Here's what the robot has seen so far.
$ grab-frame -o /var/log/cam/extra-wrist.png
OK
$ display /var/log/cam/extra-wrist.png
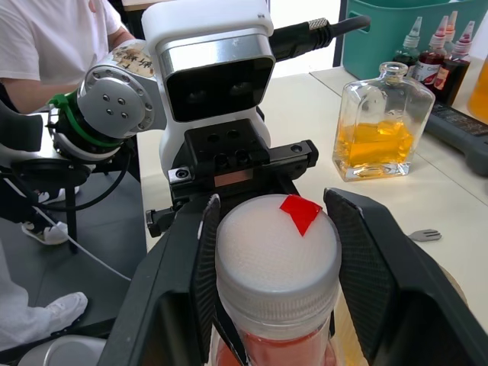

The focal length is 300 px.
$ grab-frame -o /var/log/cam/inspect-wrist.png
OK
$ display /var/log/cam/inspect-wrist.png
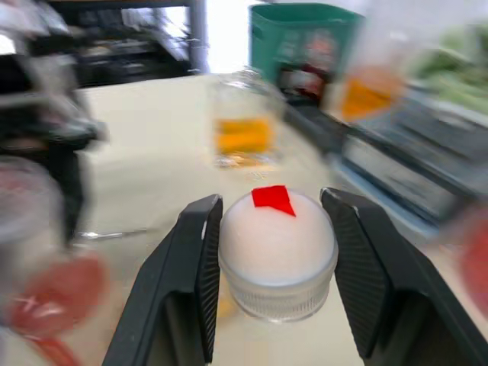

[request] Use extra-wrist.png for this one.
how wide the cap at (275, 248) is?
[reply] 1.3 inches
